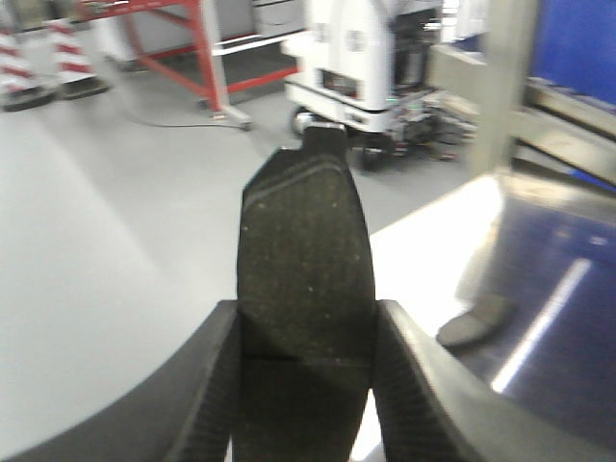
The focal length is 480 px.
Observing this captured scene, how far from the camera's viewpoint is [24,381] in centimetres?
140.2

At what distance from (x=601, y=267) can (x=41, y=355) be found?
1.538m

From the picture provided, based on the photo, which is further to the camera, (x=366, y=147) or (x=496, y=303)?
(x=366, y=147)

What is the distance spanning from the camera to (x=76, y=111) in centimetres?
330.1

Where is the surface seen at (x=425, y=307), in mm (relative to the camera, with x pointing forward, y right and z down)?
(497, 124, 95)

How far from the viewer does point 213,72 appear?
282.5 centimetres

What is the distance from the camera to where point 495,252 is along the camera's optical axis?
22.13 inches

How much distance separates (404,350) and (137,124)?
3201 mm

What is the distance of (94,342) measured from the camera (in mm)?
1520

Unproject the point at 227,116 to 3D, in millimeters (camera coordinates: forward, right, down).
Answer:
(3025, -505, -633)

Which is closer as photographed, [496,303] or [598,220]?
[496,303]

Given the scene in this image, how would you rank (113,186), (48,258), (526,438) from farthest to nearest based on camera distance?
(113,186)
(48,258)
(526,438)

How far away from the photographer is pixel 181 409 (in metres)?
0.071

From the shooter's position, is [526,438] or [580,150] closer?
[526,438]

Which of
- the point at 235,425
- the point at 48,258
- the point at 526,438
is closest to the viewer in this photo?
the point at 526,438

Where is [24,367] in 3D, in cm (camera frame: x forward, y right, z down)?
(145.1, -85.6, 45.8)

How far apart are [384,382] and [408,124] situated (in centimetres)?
227.5

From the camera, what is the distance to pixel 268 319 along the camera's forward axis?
0.115m

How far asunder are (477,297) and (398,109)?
1835 millimetres

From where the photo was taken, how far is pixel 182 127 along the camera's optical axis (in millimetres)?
2945

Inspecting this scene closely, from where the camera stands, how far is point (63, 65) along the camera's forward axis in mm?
3431

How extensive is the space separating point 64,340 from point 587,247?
1.516 metres

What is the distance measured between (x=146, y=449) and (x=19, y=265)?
7.023 ft
